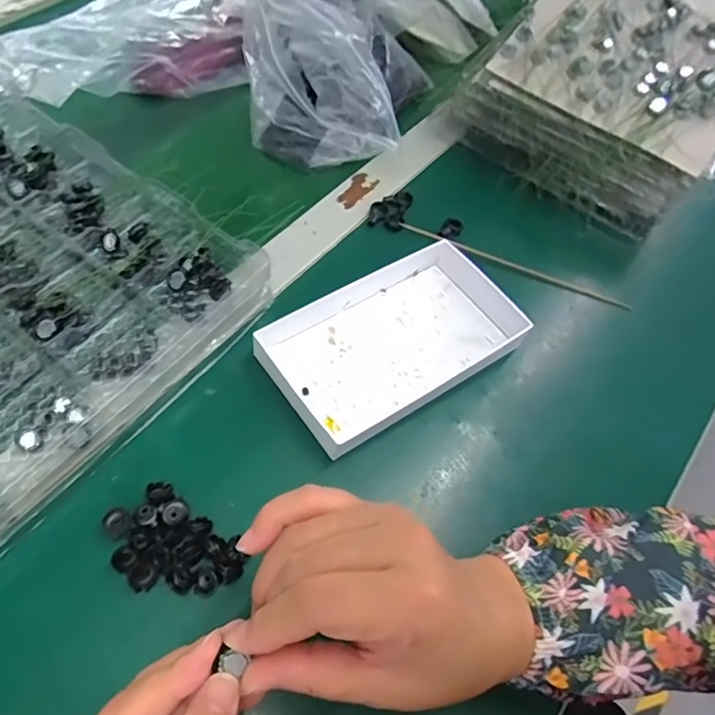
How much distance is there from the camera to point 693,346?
474mm

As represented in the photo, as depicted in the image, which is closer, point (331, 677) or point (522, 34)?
point (331, 677)

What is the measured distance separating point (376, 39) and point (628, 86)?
0.225m

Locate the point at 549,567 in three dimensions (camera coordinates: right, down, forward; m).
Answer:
(0.090, 0.100, 0.253)

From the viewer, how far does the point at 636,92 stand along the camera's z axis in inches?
19.10

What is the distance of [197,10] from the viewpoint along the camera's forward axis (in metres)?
0.586

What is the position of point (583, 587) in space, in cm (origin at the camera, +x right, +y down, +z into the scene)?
(10.2, 10.5, 24.4)

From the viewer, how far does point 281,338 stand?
382mm

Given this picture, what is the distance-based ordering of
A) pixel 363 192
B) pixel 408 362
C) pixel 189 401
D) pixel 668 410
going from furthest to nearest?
pixel 363 192 → pixel 668 410 → pixel 408 362 → pixel 189 401

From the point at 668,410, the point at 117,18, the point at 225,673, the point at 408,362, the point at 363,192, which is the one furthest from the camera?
the point at 117,18

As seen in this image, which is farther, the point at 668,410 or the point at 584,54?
the point at 584,54

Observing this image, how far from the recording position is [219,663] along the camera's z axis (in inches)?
7.31

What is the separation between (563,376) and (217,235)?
27.7 cm

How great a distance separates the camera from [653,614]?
25.5 centimetres

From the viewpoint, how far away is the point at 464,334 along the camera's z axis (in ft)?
1.383

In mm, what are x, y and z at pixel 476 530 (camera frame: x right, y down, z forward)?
(74, 109, 334)

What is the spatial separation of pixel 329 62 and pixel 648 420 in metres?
0.392

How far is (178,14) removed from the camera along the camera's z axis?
0.578 meters

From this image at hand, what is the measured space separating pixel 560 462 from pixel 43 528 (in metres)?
0.334

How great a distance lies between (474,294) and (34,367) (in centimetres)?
32.1

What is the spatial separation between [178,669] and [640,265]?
47.6 centimetres

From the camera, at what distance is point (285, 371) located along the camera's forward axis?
1.216 feet

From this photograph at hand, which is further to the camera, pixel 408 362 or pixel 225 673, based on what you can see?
pixel 408 362
